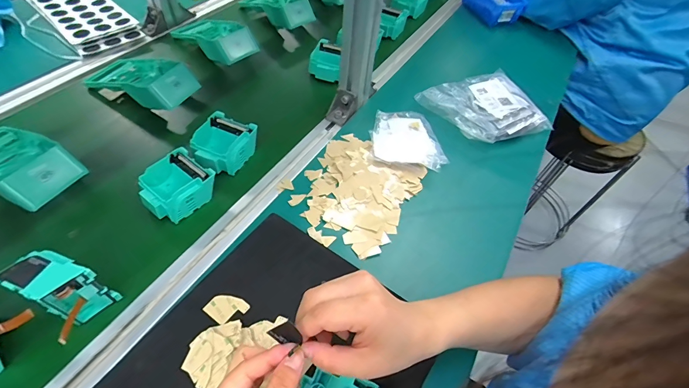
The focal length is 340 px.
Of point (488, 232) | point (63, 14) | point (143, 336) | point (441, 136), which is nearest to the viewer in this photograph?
point (143, 336)

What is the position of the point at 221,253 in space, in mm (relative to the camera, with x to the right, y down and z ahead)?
(-146, 71, 403)

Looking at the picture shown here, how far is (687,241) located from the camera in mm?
1586

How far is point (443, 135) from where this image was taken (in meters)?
0.55

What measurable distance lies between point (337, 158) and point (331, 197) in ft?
0.22

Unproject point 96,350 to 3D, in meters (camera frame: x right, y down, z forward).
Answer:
(-0.244, 0.155, 0.335)

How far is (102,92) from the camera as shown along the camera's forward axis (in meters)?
0.58

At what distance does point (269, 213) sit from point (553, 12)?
78.5 centimetres

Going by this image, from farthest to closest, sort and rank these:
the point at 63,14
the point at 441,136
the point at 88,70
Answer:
1. the point at 63,14
2. the point at 88,70
3. the point at 441,136

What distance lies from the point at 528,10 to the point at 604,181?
2.291ft

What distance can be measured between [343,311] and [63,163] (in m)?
0.42

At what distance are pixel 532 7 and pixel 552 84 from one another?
18.5 centimetres

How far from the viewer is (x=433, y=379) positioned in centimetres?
34.2

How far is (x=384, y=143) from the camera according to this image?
1.730ft

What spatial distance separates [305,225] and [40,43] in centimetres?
63.0

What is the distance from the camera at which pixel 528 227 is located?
4.406 ft

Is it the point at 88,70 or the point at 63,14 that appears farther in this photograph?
the point at 63,14

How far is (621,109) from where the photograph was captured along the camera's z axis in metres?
0.78

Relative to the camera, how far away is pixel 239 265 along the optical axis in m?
0.39

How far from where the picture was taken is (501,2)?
79.4 cm

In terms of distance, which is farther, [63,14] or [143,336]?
[63,14]

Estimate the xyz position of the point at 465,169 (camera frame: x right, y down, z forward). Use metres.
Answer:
(0.180, -0.036, 0.506)

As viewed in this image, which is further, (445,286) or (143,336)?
(445,286)
